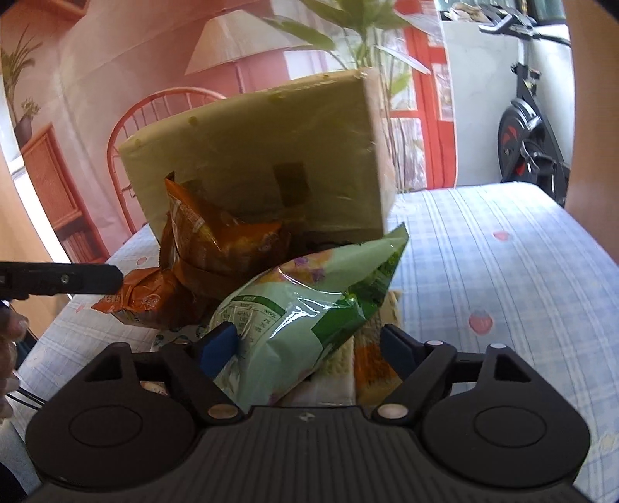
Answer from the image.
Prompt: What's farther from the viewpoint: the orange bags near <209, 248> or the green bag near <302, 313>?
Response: the orange bags

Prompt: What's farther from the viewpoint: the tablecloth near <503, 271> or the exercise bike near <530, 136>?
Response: the exercise bike

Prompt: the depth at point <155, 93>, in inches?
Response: 20.3in

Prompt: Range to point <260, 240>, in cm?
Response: 22.4cm

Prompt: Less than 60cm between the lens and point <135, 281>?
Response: yes

